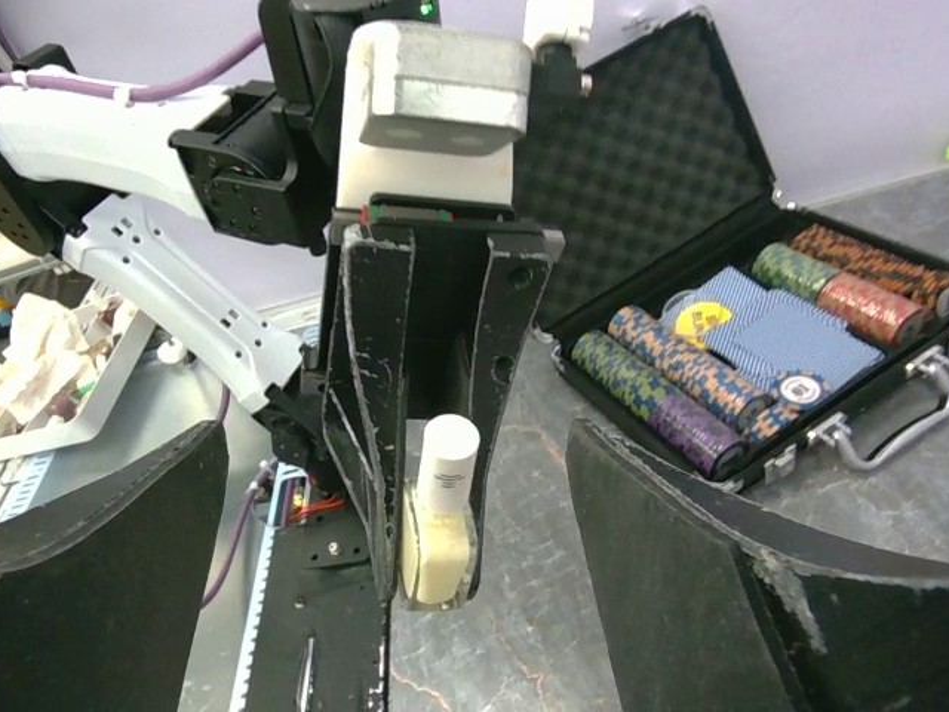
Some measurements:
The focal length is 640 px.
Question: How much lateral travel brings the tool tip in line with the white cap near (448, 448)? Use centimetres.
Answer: right 1.4 centimetres

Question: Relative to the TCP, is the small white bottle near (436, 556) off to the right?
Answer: yes

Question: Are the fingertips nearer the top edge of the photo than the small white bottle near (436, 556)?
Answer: yes

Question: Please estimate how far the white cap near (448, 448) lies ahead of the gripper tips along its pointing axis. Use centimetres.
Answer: approx. 1.2 centimetres

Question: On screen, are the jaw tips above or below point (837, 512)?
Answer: above

